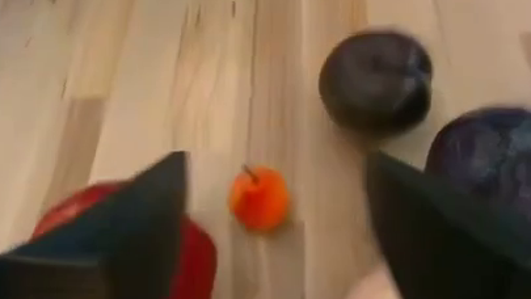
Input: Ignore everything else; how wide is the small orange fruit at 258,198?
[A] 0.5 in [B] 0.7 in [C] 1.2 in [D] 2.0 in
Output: [C] 1.2 in
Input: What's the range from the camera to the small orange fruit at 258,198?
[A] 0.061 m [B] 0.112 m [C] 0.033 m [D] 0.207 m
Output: [D] 0.207 m
